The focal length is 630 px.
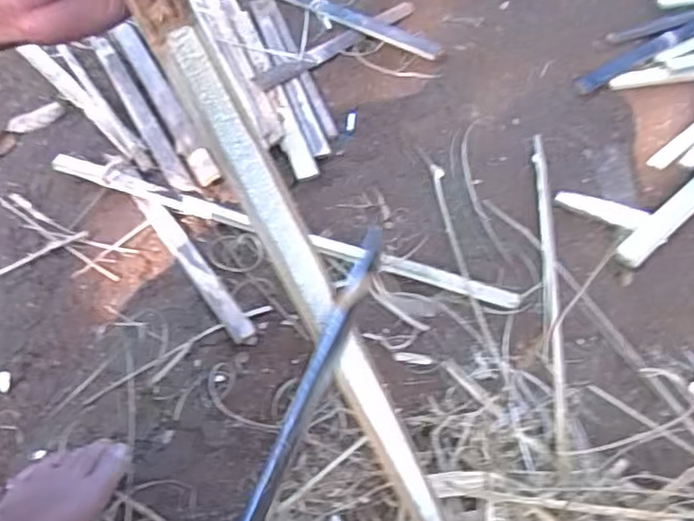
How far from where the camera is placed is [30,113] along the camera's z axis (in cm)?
95.7

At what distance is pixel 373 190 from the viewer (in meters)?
0.908

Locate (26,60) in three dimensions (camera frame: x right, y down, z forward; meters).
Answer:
(-0.534, -0.332, 1.036)

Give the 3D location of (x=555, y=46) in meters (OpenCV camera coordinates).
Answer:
(0.371, -0.381, 1.145)

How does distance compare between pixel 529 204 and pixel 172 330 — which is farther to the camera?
pixel 529 204

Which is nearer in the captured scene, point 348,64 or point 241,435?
point 241,435

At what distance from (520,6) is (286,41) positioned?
46.3 centimetres

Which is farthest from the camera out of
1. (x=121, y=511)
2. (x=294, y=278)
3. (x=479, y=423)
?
(x=479, y=423)

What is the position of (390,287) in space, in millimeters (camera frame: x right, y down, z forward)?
(56, 35, 813)

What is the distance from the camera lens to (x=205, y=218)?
0.833 meters

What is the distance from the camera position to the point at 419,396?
0.715m

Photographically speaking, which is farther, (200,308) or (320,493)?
(200,308)

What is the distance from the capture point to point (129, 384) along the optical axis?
2.240 ft

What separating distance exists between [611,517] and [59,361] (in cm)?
59.7

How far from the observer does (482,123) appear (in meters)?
0.979

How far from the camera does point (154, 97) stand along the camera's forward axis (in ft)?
3.197

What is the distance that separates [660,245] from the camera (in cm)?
86.8

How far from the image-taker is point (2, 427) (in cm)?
65.1

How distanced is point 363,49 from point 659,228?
1.793 feet

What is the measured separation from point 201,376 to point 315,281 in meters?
0.325

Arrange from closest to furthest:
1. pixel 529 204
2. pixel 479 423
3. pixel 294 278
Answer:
pixel 294 278 → pixel 479 423 → pixel 529 204

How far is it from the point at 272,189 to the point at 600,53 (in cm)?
96.6

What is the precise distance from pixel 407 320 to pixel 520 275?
0.171 metres
